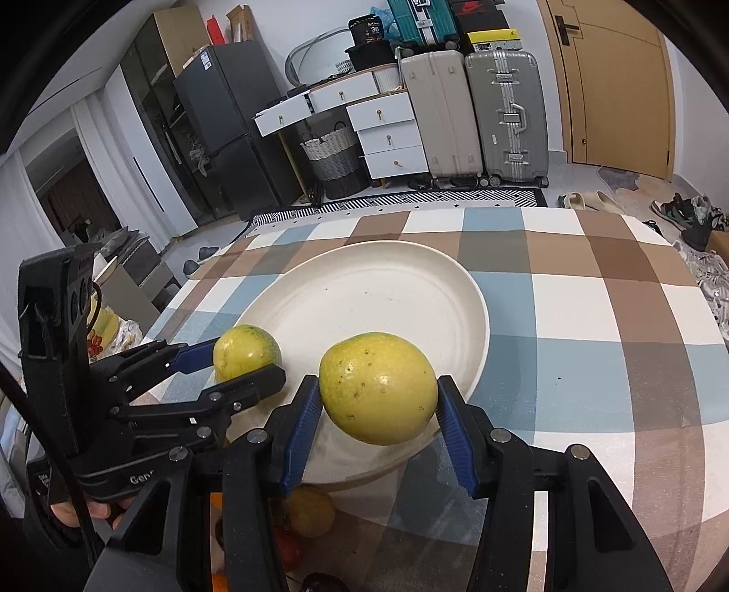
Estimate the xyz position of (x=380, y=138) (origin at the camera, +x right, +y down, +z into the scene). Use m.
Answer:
(0.010, -0.955, 1.290)

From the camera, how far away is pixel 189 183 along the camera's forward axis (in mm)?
1969

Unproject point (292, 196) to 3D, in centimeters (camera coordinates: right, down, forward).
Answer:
(-62.4, -86.9, 184.4)

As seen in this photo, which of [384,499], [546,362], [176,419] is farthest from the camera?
[546,362]

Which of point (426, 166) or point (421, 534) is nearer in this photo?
point (421, 534)

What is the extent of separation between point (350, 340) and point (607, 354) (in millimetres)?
161

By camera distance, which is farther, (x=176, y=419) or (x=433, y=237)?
(x=433, y=237)

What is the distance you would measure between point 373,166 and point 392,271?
145.7 cm

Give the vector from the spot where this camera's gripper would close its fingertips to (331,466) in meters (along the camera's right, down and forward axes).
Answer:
(-0.027, 0.046, 0.007)

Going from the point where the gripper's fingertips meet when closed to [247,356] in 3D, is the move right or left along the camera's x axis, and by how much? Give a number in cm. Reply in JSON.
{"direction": "left", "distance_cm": 8.0}

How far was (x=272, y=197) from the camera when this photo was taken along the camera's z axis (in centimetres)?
178.0

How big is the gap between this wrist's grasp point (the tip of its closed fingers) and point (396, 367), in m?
0.036

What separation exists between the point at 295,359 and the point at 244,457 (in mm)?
143

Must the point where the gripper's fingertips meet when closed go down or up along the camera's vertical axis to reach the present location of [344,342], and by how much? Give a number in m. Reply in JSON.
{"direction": "up", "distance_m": 0.026}

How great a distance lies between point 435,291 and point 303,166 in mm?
1912

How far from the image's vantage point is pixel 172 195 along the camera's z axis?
211.6 cm

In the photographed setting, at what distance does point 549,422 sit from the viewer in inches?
4.88

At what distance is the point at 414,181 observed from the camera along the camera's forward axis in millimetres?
1441

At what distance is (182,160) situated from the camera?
69.56 inches

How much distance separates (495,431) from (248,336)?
147 millimetres

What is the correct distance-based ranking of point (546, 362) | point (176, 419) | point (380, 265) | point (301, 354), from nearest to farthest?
point (176, 419) < point (546, 362) < point (301, 354) < point (380, 265)

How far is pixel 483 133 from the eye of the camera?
3.523ft

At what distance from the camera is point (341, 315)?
224 mm

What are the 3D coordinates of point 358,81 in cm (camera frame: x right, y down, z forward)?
(-10.1, -118.7, 104.5)

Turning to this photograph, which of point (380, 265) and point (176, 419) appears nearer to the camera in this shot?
point (176, 419)

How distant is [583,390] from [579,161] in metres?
1.981

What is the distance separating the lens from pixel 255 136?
143.9 cm
